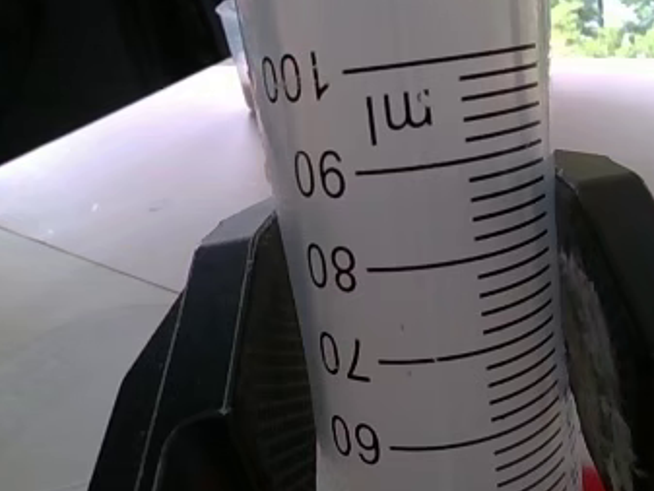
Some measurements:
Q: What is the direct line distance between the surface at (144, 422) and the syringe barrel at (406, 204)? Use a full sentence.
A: A straight line from the surface at (144, 422) to the syringe barrel at (406, 204) would be 0.032 metres long.
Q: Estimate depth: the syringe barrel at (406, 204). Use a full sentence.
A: The camera sees the syringe barrel at (406, 204) at a depth of 0.078 metres.
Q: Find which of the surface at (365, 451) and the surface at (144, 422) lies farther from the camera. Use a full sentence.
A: In this photo, of the surface at (365, 451) and the surface at (144, 422), the more distant one is the surface at (365, 451).
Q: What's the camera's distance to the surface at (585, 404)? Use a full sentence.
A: The camera is separated from the surface at (585, 404) by 0.086 metres.
